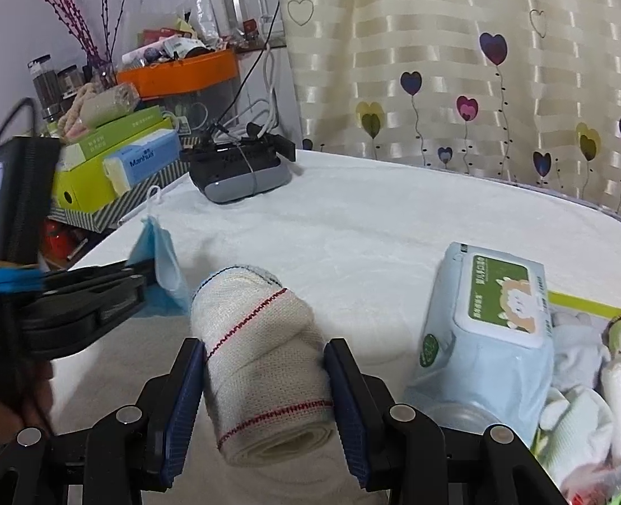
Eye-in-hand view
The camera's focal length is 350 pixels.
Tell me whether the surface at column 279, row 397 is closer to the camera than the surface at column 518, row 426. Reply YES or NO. YES
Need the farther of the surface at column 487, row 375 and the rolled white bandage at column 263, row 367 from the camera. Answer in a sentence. Comparing how far the surface at column 487, row 375 and the rolled white bandage at column 263, row 367 are from the camera, the farther is the surface at column 487, row 375.
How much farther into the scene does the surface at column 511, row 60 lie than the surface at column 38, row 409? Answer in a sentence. Seen from the camera, the surface at column 511, row 60 lies further off than the surface at column 38, row 409 by about 36.7 centimeters.
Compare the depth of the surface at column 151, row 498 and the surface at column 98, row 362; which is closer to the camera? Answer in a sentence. Looking at the surface at column 151, row 498 and the surface at column 98, row 362, what sits nearer the lens is the surface at column 151, row 498.
